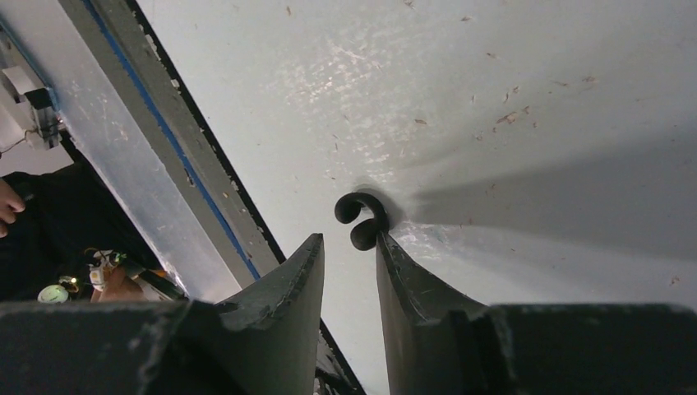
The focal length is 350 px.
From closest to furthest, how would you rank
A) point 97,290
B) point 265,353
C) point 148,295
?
point 265,353 < point 97,290 < point 148,295

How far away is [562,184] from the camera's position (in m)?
0.098

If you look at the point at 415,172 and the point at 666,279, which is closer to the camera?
the point at 666,279

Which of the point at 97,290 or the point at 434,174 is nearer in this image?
the point at 434,174

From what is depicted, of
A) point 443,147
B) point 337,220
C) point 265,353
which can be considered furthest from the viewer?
point 337,220

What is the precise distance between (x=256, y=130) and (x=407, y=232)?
99mm

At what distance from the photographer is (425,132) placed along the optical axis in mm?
120

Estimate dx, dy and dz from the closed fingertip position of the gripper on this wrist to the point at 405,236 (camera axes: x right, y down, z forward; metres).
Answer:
(0.024, -0.001, 0.006)

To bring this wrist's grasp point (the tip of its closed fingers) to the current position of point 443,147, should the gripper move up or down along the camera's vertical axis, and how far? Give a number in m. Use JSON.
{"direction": "up", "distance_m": 0.034}

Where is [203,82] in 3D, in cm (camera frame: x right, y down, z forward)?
(-8.6, -6.7, 20.4)

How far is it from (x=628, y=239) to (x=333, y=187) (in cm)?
11.6

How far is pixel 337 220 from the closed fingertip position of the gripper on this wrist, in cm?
3.8

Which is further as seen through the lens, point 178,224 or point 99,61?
point 178,224

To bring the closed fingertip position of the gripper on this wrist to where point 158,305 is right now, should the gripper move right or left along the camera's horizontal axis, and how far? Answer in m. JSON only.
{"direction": "left", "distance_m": 0.018}

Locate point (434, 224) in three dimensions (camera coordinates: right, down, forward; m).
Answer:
(0.033, 0.010, 0.139)

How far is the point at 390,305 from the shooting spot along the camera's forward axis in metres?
0.094

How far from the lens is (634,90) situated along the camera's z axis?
0.077 meters

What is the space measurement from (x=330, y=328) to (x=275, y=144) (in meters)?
0.159

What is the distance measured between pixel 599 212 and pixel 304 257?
0.084 metres

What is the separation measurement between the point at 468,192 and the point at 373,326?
5.27 inches

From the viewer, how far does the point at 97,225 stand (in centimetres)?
86.3

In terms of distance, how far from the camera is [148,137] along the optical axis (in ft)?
1.024

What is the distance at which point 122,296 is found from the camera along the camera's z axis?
2.264ft

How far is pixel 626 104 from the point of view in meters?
0.079

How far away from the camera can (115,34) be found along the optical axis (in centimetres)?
24.7

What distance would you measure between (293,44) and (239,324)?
0.123 m

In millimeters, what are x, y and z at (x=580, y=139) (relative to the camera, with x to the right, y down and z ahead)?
(58, -15, 89)
